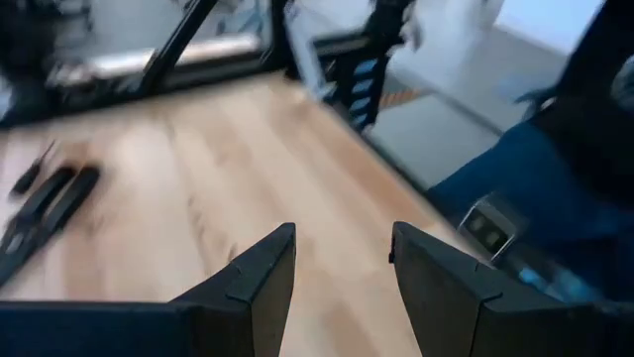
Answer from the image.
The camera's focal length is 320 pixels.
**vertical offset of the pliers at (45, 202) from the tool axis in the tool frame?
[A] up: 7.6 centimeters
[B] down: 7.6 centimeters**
B

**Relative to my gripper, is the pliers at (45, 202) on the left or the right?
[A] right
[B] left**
B

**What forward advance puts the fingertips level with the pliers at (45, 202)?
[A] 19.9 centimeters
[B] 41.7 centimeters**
A

